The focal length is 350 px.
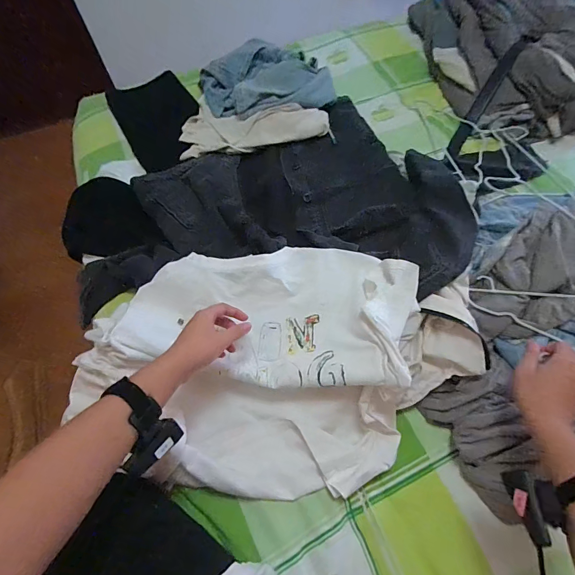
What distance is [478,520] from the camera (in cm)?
50.7

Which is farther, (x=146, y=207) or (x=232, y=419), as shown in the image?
(x=146, y=207)

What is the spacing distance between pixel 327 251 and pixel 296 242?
3.08 inches

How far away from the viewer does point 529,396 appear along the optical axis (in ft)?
1.512

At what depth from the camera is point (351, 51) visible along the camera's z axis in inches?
40.57

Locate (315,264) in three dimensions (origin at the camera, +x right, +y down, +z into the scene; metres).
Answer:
(0.051, -0.041, 0.630)

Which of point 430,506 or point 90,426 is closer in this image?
point 90,426

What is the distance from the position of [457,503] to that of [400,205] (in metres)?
0.509

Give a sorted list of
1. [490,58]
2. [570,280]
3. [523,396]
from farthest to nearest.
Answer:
[490,58]
[570,280]
[523,396]

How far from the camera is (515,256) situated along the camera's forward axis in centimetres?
64.7

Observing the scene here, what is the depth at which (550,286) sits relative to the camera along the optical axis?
610 millimetres

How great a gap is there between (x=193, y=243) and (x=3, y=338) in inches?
34.26

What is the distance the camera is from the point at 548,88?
2.665 ft

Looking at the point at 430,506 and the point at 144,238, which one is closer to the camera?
the point at 430,506

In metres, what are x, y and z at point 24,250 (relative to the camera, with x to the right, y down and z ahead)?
(-1.058, -0.151, 1.428)

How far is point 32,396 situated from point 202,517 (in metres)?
0.732

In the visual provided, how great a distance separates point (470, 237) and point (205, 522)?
2.016 feet

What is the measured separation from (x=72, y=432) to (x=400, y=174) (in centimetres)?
75.1

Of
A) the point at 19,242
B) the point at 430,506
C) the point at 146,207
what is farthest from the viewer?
the point at 19,242

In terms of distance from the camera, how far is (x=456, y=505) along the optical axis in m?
0.525

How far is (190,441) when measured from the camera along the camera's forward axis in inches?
20.89

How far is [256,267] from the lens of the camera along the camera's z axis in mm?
632

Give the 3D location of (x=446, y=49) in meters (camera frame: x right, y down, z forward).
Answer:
(0.420, -0.629, 0.938)
